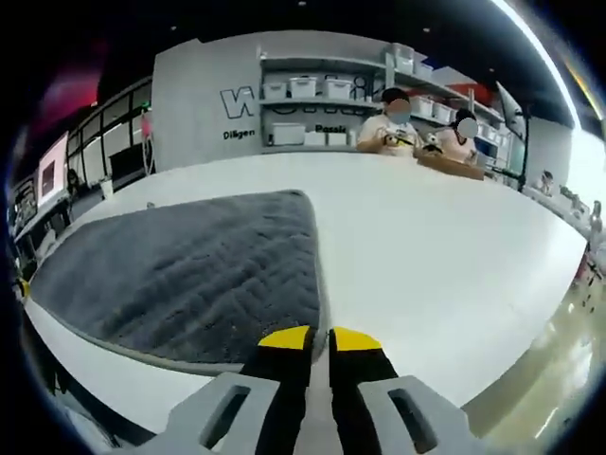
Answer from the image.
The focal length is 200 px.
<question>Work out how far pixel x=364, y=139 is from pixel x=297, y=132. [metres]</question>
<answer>1.115 metres</answer>
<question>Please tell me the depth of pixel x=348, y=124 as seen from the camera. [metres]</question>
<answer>2.571 metres</answer>
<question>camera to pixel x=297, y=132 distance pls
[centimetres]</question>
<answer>219.1 centimetres</answer>
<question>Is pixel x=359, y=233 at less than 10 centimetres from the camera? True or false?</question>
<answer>false</answer>
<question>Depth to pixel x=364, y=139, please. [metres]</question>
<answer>1.384 metres</answer>
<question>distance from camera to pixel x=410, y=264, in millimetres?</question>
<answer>193 millimetres</answer>
